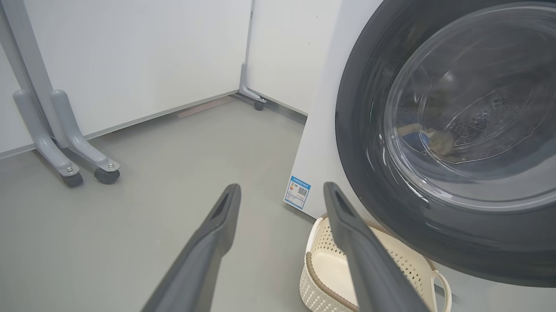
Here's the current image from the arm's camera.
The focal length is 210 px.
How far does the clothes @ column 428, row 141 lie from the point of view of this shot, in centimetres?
~38.3 centimetres.
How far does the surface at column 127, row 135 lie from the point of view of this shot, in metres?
~0.745 metres.
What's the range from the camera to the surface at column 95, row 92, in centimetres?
~62.1 centimetres.
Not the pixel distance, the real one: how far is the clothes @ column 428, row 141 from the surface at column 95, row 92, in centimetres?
~87.1 centimetres.
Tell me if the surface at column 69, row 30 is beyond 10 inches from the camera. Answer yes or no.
Yes.
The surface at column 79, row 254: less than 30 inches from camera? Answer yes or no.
Yes.
